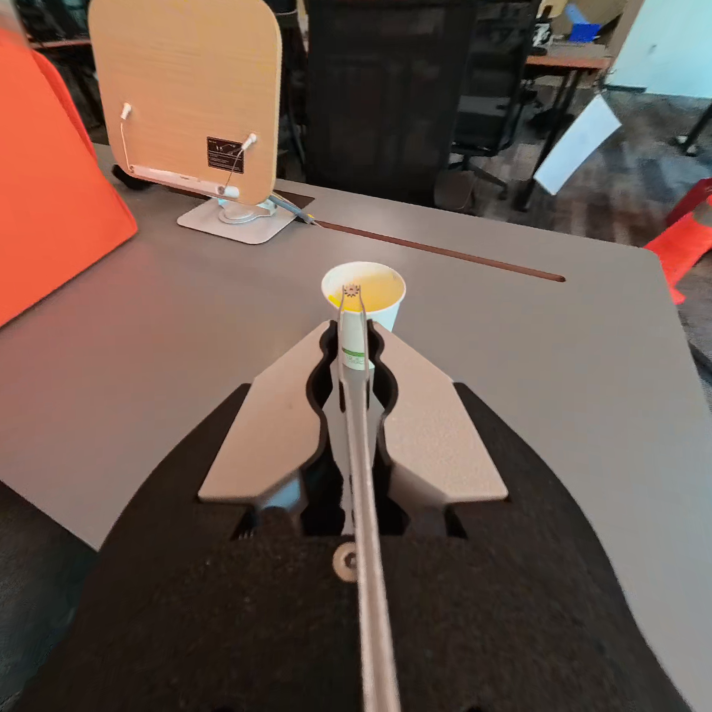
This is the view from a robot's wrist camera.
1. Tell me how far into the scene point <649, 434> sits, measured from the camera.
32.4 cm
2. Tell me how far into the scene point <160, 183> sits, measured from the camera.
51.2 cm
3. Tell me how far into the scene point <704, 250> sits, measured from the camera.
118.4 cm
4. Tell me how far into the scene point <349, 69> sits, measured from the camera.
83.4 cm
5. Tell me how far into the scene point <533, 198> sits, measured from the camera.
227.0 cm
